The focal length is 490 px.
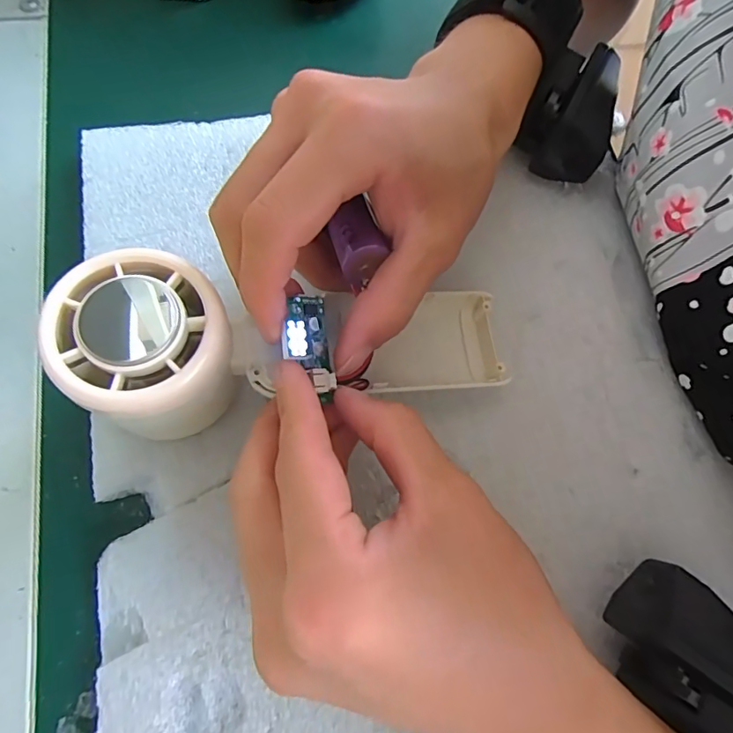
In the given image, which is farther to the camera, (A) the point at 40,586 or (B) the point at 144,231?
(B) the point at 144,231

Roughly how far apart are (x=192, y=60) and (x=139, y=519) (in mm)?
264

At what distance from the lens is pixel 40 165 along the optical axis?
246 mm

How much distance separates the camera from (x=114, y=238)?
22.3 cm

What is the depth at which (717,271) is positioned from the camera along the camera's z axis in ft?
0.604

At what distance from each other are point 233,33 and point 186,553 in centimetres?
29.0

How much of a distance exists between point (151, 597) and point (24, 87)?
0.267m

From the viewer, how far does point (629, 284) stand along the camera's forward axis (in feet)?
0.743

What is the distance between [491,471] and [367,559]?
0.344 feet

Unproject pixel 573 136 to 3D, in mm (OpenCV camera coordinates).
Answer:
(95, -105, 225)

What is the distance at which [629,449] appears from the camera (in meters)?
0.206

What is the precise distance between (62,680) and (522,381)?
210 millimetres

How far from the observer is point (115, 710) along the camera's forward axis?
165mm

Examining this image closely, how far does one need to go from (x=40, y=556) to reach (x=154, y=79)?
0.864 ft

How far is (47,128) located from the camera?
0.825 ft

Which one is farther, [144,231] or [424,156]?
[144,231]

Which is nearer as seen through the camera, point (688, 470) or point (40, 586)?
point (40, 586)

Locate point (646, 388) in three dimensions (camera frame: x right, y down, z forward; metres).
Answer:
(0.121, 0.010, 0.213)

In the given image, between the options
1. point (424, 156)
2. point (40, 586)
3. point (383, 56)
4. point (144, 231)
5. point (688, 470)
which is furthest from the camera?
point (383, 56)

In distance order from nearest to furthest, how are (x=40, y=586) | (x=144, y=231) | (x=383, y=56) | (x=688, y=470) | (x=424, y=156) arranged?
1. (x=424, y=156)
2. (x=40, y=586)
3. (x=688, y=470)
4. (x=144, y=231)
5. (x=383, y=56)

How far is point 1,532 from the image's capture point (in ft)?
0.624

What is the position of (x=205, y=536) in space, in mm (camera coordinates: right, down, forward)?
(-60, 63, 184)

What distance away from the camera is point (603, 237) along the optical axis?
236 mm
